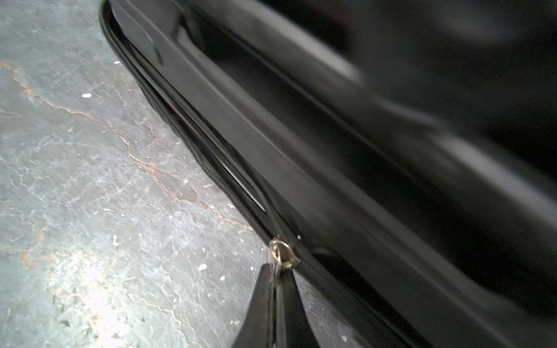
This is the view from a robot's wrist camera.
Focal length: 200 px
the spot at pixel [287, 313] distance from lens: 6.7 cm
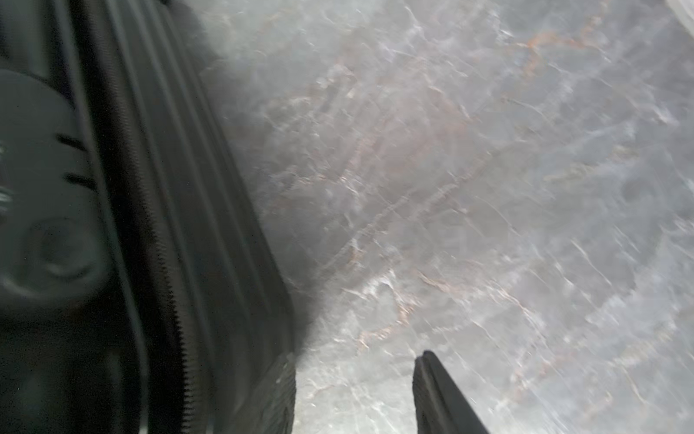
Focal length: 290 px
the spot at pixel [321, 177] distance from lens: 22.4 cm
